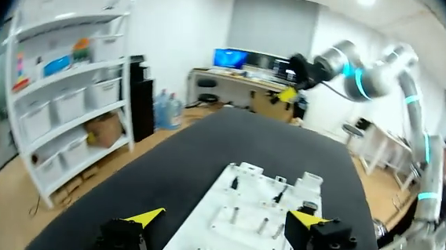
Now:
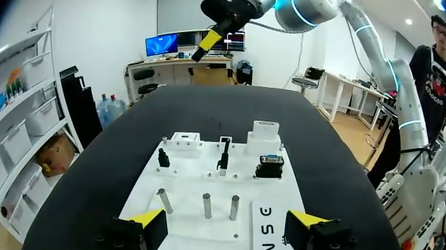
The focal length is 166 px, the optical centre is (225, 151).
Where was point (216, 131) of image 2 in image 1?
[271, 167]
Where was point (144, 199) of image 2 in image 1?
[211, 209]
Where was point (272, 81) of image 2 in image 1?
[324, 119]
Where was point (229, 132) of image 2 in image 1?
[284, 174]
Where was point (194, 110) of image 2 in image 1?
[257, 143]
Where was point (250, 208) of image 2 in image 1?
hidden
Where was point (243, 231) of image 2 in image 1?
[278, 248]
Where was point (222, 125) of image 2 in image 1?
[277, 164]
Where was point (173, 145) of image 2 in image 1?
[240, 173]
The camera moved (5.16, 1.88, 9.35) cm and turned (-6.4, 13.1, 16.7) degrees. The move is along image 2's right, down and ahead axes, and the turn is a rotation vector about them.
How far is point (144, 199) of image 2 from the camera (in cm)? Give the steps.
Same point in image 1: (211, 209)
Lens distortion: too large to triangulate
Depth by eye: about 21.0 cm
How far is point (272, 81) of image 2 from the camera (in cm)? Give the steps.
Same point in image 1: (324, 119)
Lens distortion: too large to triangulate
Depth by eye: about 264.0 cm
